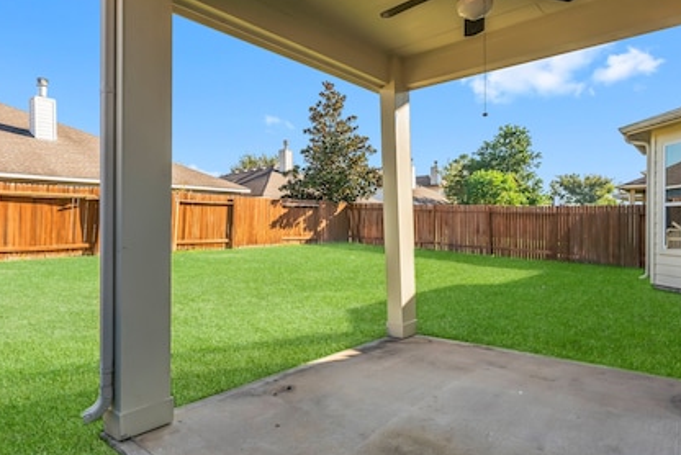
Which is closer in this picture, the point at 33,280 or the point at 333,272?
the point at 33,280

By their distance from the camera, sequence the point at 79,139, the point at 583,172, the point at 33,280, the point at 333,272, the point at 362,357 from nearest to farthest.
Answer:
the point at 362,357 < the point at 33,280 < the point at 333,272 < the point at 79,139 < the point at 583,172

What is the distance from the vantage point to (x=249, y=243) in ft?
43.7

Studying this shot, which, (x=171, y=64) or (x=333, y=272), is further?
(x=333, y=272)

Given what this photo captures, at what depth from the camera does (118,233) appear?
7.18 ft

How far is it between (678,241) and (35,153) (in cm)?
1412

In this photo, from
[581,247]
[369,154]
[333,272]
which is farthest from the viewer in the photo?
[369,154]

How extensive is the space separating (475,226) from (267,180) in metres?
12.7

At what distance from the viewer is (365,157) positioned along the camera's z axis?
1914cm

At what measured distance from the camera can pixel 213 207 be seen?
12.4m

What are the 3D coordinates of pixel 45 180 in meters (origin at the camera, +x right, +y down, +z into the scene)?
(-7.07, -1.13, 10.60)

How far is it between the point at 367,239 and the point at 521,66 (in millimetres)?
11828

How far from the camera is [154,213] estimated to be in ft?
7.56

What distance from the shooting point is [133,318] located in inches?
88.6

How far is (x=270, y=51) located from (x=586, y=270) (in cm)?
798

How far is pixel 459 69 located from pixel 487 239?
8666mm

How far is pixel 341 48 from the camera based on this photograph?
3433 millimetres

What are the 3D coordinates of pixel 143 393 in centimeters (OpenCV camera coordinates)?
(-102, 86, 231)

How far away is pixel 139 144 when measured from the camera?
7.34 feet

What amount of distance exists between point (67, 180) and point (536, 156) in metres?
26.8

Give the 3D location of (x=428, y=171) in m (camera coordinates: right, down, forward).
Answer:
(7.82, -5.07, 39.14)

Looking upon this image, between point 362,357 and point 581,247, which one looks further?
point 581,247

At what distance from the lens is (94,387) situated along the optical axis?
9.47 feet
